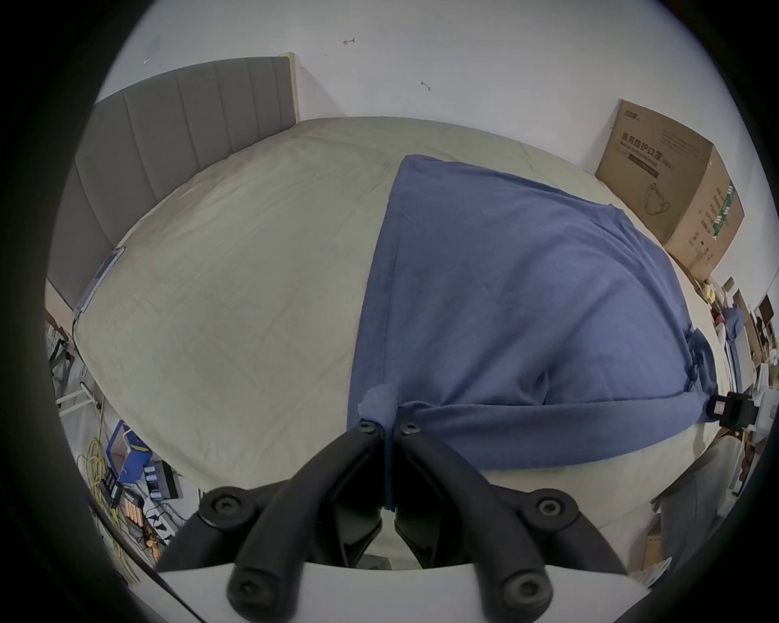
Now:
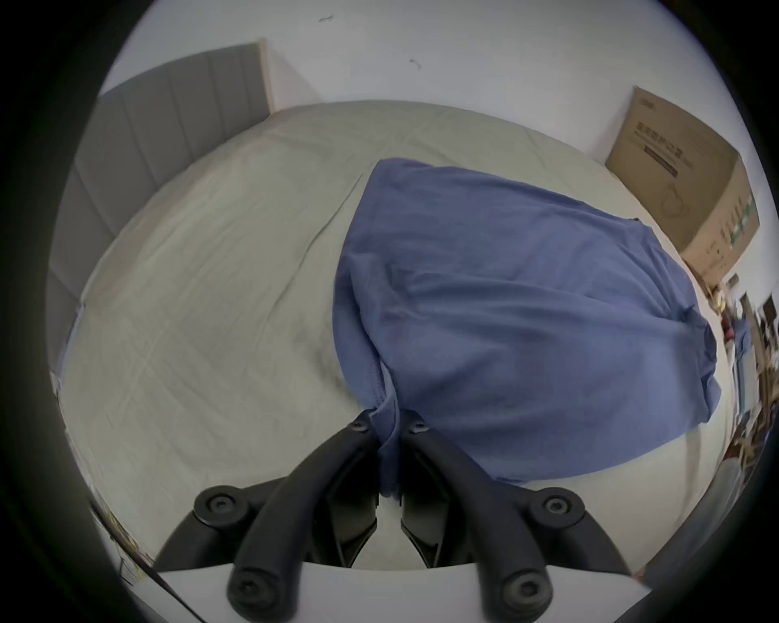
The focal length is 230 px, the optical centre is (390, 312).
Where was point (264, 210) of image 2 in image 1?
[321, 178]
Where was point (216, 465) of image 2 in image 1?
[285, 317]
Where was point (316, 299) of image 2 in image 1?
[376, 219]
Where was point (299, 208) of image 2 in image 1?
[351, 178]
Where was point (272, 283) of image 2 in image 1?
[340, 212]
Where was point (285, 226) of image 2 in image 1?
[343, 186]
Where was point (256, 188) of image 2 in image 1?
[309, 166]
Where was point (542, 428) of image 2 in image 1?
[542, 295]
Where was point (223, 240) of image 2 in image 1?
[289, 192]
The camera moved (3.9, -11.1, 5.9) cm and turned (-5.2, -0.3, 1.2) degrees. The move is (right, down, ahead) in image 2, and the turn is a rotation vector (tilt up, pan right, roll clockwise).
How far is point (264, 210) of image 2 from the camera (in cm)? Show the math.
Match in image 1: (321, 178)
Lens distortion: too large to triangulate
Depth ≈ 22.5 cm
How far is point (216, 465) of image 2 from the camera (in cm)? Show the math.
Match in image 1: (285, 317)
Lens distortion: too large to triangulate
Depth ≈ 10.1 cm
